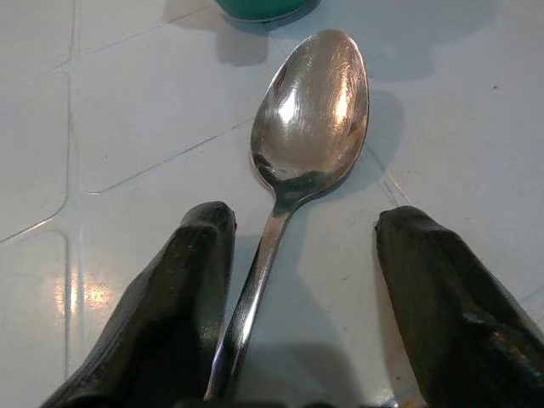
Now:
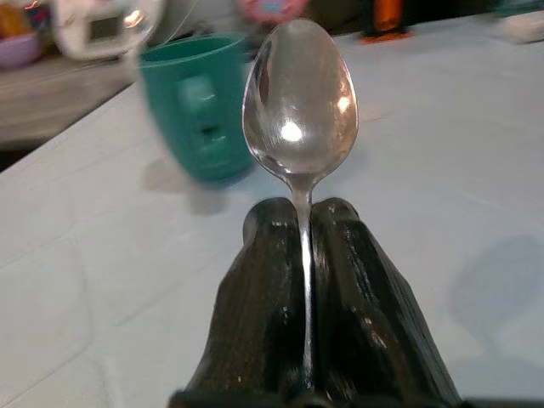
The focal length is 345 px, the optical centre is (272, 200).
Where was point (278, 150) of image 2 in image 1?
moved
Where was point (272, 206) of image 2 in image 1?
on the gripper
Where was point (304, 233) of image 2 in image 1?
moved
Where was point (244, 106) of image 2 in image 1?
moved
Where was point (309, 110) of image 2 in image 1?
moved
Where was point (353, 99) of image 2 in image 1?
moved
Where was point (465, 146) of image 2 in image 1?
out of view
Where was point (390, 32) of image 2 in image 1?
out of view
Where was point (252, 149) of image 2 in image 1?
moved
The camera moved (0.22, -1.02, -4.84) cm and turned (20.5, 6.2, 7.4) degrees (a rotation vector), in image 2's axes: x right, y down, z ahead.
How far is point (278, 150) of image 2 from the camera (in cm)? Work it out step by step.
Same point in image 1: it moved, so can't triangulate
Estimated depth ~ 11.4 cm
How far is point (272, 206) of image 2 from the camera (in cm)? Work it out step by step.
Same point in image 1: it moves with the camera, so can't triangulate
Estimated depth ~ 8.9 cm
